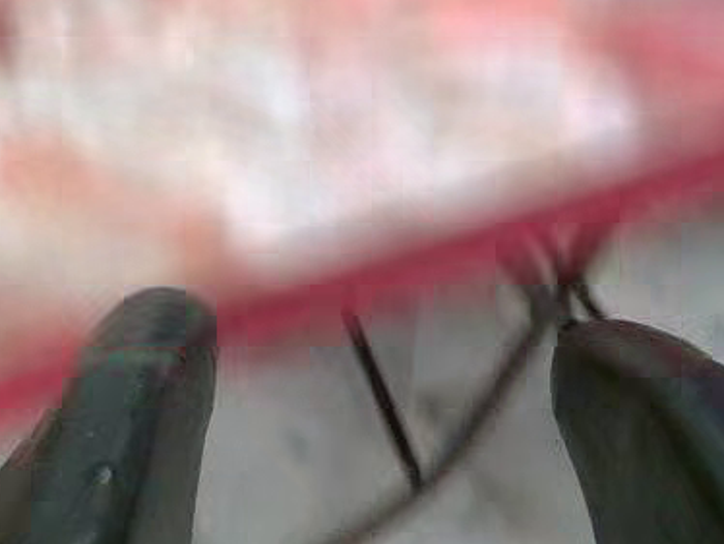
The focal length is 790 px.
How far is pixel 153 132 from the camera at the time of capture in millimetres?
161

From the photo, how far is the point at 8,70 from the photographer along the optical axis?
0.184 metres

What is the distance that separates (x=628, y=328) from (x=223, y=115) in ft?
0.323

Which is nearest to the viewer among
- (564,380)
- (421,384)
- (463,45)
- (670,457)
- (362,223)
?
(670,457)

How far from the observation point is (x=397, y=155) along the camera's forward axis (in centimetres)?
14.9

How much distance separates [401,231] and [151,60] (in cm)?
7.9

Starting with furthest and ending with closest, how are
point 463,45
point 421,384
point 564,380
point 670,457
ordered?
point 421,384 → point 463,45 → point 564,380 → point 670,457

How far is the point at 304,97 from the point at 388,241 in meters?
0.042

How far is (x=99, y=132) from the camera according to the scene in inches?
6.45

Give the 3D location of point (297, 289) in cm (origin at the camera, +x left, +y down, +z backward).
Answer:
(1.2, 0.3, -13.9)

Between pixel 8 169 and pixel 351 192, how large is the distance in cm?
7.5

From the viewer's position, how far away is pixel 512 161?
14.4 cm

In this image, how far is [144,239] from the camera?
146mm

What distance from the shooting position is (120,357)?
75 millimetres

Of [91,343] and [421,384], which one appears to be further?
[421,384]

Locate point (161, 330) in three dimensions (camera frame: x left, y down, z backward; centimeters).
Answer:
(2.1, 0.6, -8.3)

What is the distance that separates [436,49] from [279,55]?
35mm

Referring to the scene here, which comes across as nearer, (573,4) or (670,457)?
(670,457)

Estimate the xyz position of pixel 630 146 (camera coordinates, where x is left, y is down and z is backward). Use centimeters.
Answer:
(-4.8, -2.3, -14.5)

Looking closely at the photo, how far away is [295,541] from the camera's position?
31.91 inches

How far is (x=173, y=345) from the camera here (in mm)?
81

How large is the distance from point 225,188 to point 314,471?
0.709 meters

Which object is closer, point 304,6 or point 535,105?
point 535,105
